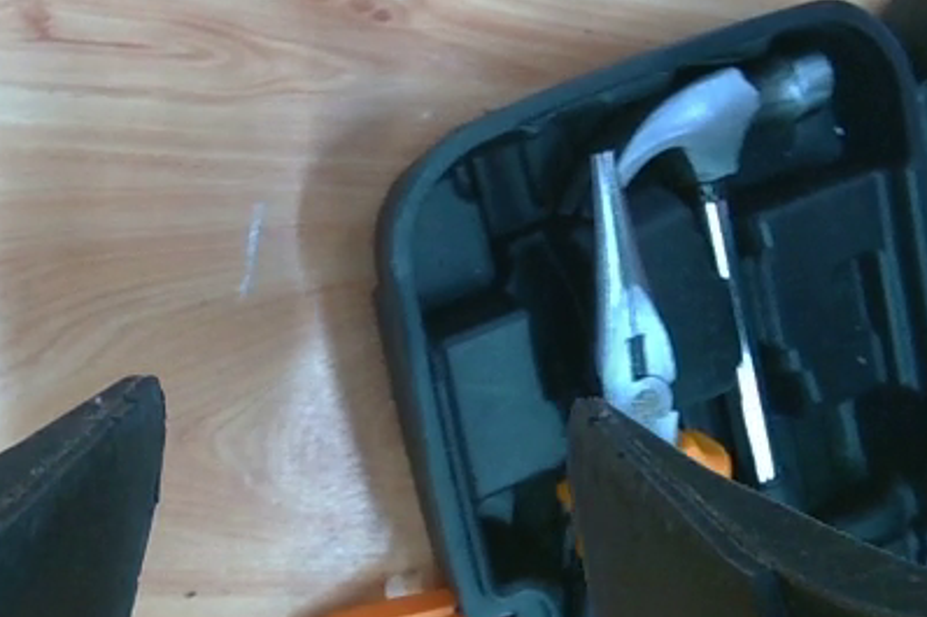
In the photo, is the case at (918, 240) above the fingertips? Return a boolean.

true

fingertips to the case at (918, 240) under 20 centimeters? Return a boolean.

true

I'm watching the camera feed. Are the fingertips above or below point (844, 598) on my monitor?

above

